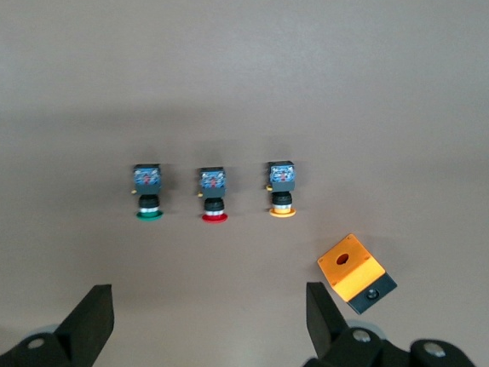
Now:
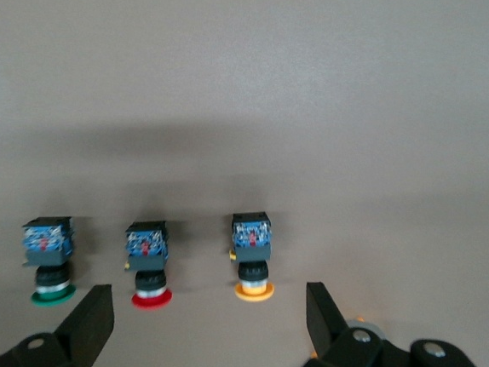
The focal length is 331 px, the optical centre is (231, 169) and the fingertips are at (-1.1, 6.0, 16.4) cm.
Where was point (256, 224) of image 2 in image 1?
[286, 167]
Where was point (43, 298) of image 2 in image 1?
[144, 215]
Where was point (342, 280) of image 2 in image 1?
[341, 208]
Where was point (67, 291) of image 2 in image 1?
[158, 213]
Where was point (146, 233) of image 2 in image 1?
[214, 173]
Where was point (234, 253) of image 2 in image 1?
[270, 186]
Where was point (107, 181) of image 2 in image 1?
[185, 140]
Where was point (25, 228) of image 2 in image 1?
[134, 169]
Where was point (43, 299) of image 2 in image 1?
[144, 216]
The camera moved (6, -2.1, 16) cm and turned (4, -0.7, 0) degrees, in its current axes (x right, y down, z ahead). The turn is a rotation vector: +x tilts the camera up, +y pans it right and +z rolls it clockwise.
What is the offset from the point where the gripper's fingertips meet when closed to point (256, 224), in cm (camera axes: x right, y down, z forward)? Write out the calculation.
In image 1: (286, 167)
Lens distortion: small
With the camera's turn undone = (286, 167) rotated by (-4, 0.7, 0) degrees = (290, 190)
Disparity in x = 290 − 256 = 34 px
Pixels from centre = 290 − 231 = 59 px
Depth = (focal length × move right − pixels from centre × move ahead) ÷ disparity = (331 × 6 − 59 × 16) ÷ 34 = (1986 − 944) ÷ 34 = 1042 ÷ 34 = 30.6 cm
Right of the camera = (x − centre x) × depth ÷ focal length = (256 − 231) × 30.6 ÷ 331 = 2.3 cm
Down from the camera = (y − centre y) × depth ÷ focal length = (224 − 169) × 30.6 ÷ 331 = 5.1 cm
From the fingertips = (right, down, depth) − fingertips = (2.3, 5.1, 30.6) − (-1.1, 6.0, 16.4) = (3.4, -0.9, 14.2) cm
Would the fingertips close on that exact spot? no
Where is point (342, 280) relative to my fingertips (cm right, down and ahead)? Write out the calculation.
In image 1: (341, 208)
Lens distortion: small
With the camera's turn undone = (341, 208) rotated by (-4, 0.7, 0) degrees = (347, 232)
Disparity in y = 232 − 280 = -48 px
Pixels from centre = 232 − 169 = 63 px
Depth = (focal length × move down − pixels from centre × move ahead) ÷ disparity = (331 × (-2.1) − 63 × 16) ÷ (-48) = (-695.1 − 1008) ÷ (-48) = -1703.1 ÷ (-48) = 35.5 cm
Right of the camera ≈ 12.0 cm
Down from the camera ≈ 12.0 cm
From the fingertips = (right, down, depth) − fingertips = (12.0, 12.0, 35.5) − (-1.1, 6.0, 16.4) = (13.1, 6.0, 19.1) cm
Would the fingertips close on that exact spot? no
